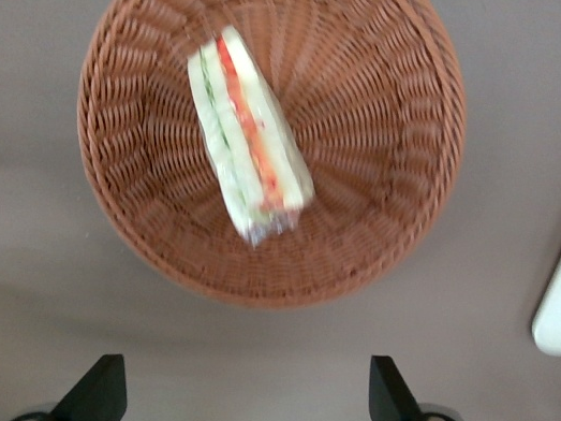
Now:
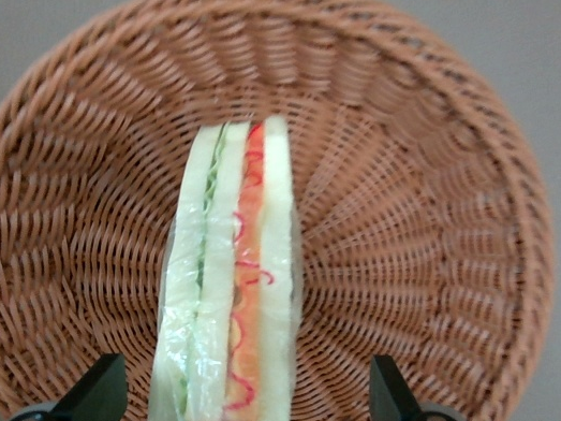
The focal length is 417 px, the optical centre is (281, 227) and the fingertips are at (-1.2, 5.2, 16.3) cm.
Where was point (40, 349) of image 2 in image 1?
[169, 238]
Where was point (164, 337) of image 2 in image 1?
[221, 179]
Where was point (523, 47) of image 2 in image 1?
out of view
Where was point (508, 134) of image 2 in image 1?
out of view
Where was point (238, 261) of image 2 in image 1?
[241, 123]
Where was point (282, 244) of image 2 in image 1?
[261, 102]
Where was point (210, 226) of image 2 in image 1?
[219, 112]
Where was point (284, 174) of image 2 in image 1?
[247, 62]
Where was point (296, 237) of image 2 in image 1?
[268, 95]
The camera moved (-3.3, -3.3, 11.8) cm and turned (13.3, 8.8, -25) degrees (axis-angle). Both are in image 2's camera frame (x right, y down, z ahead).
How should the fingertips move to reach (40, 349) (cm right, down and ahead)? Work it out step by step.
Match in image 1: (169, 238)
Lens distortion: small
Corrected for the turn = (169, 238) rotated by (-13.3, -8.8, 25) degrees = (80, 270)
Parallax in y = 270 - 349 = -79 px
Pixels from centre = 270 - 227 = 43 px
Depth = (focal length * move down - pixels from centre * move ahead) / parallax = (417 * (-3.3) - 43 * 11.8) / (-79) = (-1376.1 - 507.4) / (-79) = -1883.5 / (-79) = 23.8 cm
Right of the camera ~ -13.9 cm
Down from the camera ~ 7.0 cm
From the fingertips = (right, down, depth) - fingertips = (-13.9, 7.0, 23.8) - (-1.2, 5.2, 16.3) = (-12.7, 1.8, 7.5) cm
Between the fingers? no
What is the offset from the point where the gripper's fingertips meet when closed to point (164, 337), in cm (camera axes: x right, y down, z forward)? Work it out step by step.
Match in image 1: (221, 179)
Lens distortion: small
Corrected for the turn = (221, 179) rotated by (-13.3, -8.8, 25) degrees = (162, 238)
Parallax in y = 238 - 337 = -99 px
Pixels from centre = 238 - 227 = 11 px
Depth = (focal length * move down - pixels from centre * move ahead) / parallax = (417 * (-3.3) - 11 * 11.8) / (-99) = (-1376.1 - 129.8) / (-99) = -1505.9 / (-99) = 15.2 cm
Right of the camera = (x - centre x) * depth / focal length = (164 - 281) * 15.2 / 417 = -4.3 cm
Down from the camera = (y - centre y) * depth / focal length = (337 - 227) * 15.2 / 417 = 4.0 cm
From the fingertips = (right, down, depth) - fingertips = (-4.3, 4.0, 15.2) - (-1.2, 5.2, 16.3) = (-3.1, -1.2, -1.1) cm
Between the fingers? maybe
